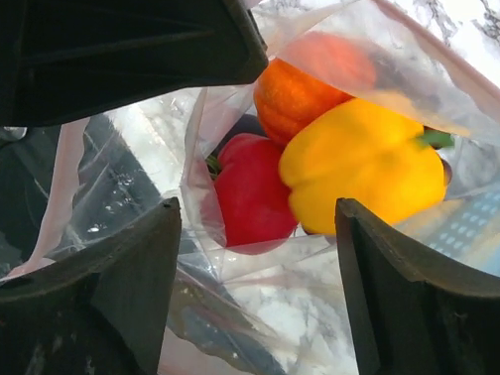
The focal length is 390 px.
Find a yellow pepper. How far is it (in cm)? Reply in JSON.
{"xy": [362, 153], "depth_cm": 20.6}
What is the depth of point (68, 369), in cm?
6.9
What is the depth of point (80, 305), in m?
0.072
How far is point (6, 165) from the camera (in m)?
0.384
